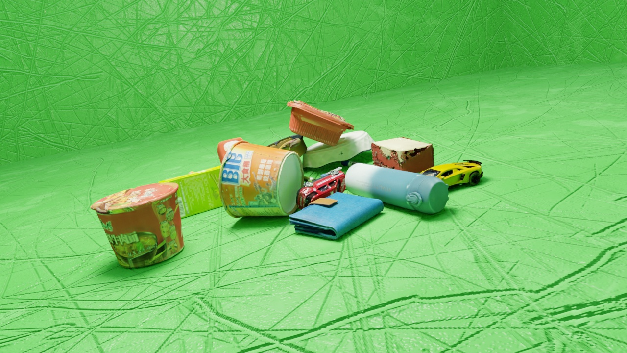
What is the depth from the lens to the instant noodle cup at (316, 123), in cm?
111.7
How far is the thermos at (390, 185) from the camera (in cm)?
79.3
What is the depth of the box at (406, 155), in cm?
100.6
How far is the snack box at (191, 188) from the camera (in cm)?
96.4
